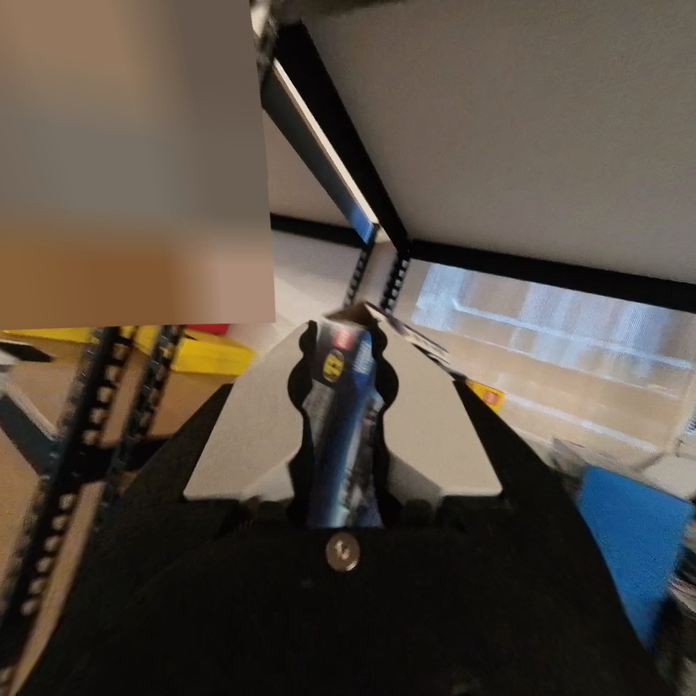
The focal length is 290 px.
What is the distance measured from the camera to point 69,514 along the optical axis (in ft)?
1.29

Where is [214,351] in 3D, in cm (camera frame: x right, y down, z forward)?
(-42.0, 1.2, 92.2)

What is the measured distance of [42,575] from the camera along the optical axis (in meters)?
0.39

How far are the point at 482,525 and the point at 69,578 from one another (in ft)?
2.17

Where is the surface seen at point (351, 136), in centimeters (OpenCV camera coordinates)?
(0.7, -36.4, 50.3)

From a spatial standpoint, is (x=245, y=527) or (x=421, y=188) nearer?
(x=245, y=527)

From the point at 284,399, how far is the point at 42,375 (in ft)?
2.27

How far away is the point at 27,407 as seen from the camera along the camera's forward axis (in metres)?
0.43

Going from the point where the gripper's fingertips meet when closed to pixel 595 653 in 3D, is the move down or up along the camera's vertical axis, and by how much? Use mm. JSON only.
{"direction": "down", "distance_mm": 55}

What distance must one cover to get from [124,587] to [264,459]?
31 mm

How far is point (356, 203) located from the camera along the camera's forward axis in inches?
29.42

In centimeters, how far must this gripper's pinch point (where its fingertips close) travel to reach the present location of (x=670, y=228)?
61.5

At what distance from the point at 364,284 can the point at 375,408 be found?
0.71 meters

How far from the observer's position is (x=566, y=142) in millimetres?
377

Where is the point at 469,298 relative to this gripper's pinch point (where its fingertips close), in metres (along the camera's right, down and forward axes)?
(0.331, -0.121, 0.635)

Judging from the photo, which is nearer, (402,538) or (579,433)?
(402,538)

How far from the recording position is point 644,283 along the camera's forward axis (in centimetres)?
61.7

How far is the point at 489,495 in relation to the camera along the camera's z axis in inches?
2.47

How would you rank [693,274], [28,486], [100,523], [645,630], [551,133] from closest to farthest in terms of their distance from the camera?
[645,630] < [100,523] < [551,133] < [693,274] < [28,486]

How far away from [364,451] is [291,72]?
1.526 feet

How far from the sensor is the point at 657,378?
0.62 meters

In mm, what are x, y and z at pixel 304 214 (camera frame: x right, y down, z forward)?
(-143, -441, 961)

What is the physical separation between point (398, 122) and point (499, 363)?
1.900 ft

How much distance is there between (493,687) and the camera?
37mm

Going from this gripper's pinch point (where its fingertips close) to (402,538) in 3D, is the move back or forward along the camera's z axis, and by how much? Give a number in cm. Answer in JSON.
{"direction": "back", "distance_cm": 10.1}

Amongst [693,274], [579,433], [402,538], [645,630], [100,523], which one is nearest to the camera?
[402,538]

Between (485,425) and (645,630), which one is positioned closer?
(485,425)
